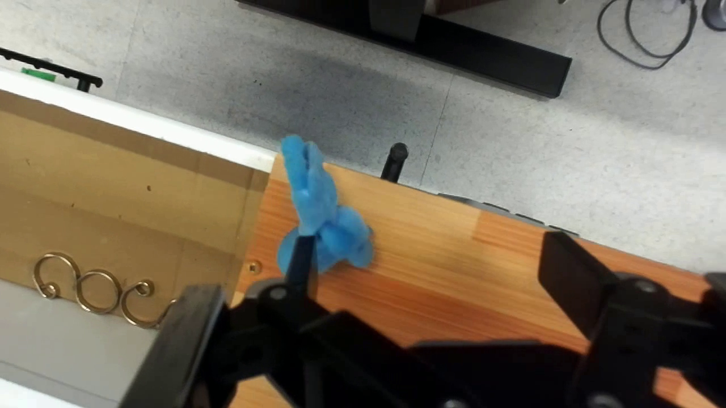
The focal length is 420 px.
Query: Judging from the image, how far is the surface at (374, 196) from the surface at (699, 321)? Tell me briefly.
Result: Somewhere around 14.2 cm.
Query: How far does the camera sit from the surface at (489, 116)? Tell me briefly.
Result: 76.8 cm or so.
Query: In three-dimensional space, how far apart are the surface at (102, 360) and the surface at (410, 45)? Tell me briefly.
Result: Just about 66.7 cm.
Query: Range to the surface at (699, 321)? Tell me briefly.
Result: Estimated at 11.0 cm.
